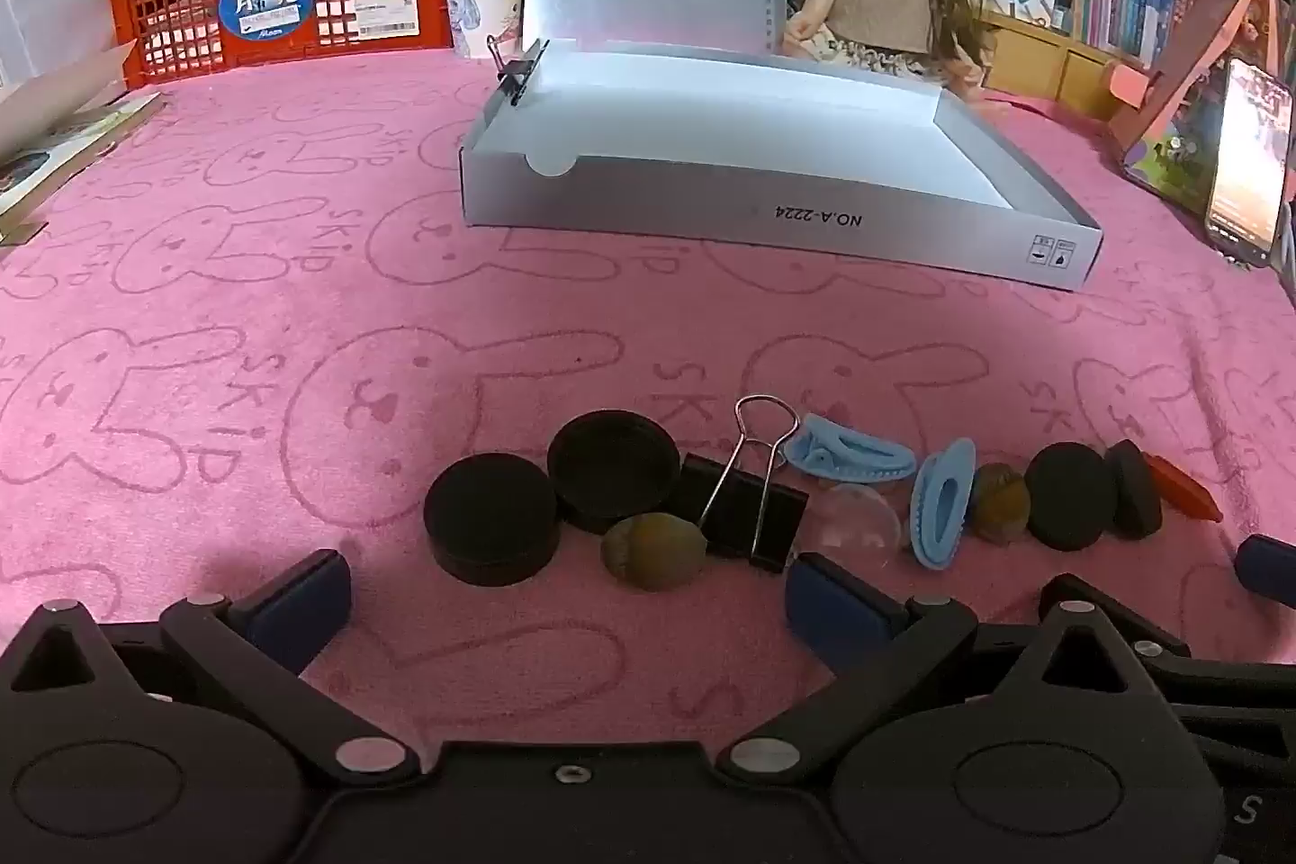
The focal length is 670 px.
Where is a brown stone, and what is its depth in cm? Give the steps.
Location: (652, 551)
Endpoints: (600, 552), (706, 552)
Span in pixels = 706 - 600 = 106 px
True span ≈ 2.5 cm
Distance from the camera = focal length · true span / span in pixels = 670 · 2.5 / 106 = 15.8 cm
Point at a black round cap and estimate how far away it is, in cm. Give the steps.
Location: (490, 519)
Endpoints: (427, 537), (556, 503)
Span in pixels = √((556 - 427)² + (537 - 503)²) = 133 px
True span ≈ 3.2 cm
Distance from the camera = focal length · true span / span in pixels = 670 · 3.2 / 133 = 16.1 cm
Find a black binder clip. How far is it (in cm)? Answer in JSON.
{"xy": [742, 508], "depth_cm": 16.2}
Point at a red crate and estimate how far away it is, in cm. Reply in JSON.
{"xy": [279, 2], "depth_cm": 52.5}
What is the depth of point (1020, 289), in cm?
26.1
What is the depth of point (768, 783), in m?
0.06
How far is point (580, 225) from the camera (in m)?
0.27
